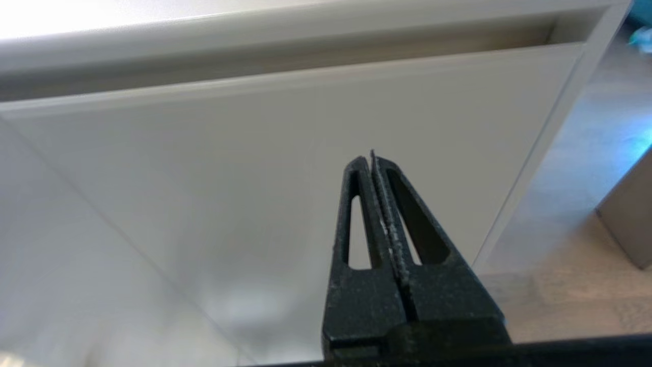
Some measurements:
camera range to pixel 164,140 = 288 millimeters
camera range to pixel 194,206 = 358 millimeters
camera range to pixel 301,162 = 321 millimeters
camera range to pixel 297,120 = 278 millimeters
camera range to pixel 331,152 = 311 millimeters
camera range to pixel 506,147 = 318 millimeters
